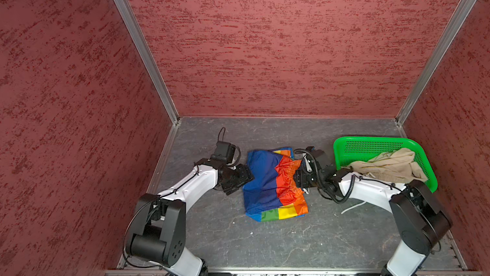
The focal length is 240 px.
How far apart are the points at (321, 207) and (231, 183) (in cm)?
37.3
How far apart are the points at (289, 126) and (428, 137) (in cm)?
64.4
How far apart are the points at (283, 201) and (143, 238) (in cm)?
51.8
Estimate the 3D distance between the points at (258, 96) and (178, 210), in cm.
79.4
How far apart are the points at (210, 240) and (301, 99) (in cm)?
74.6
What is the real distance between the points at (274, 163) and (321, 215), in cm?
27.8
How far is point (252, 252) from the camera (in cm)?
82.1
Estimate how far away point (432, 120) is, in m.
1.040
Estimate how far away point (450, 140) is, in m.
0.931
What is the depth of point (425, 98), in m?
1.094
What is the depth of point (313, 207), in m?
0.928
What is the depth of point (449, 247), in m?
0.866
